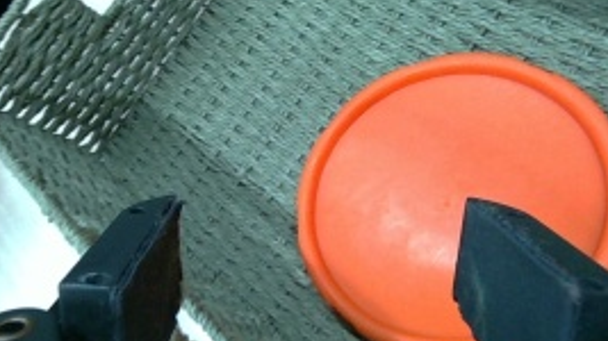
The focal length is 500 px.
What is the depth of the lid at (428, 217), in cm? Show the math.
Actual size ≈ 14.8 cm
Edge pixels: (318, 289), (597, 108)
Size in pixels = √((597 − 318)² + (289 − 108)²) = 333 px
Depth = focal length × actual size ÷ size in pixels = 500 × 14.8 ÷ 333 = 22.2 cm
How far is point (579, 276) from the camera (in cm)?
7.0
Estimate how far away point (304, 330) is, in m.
0.266
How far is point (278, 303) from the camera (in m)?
0.278
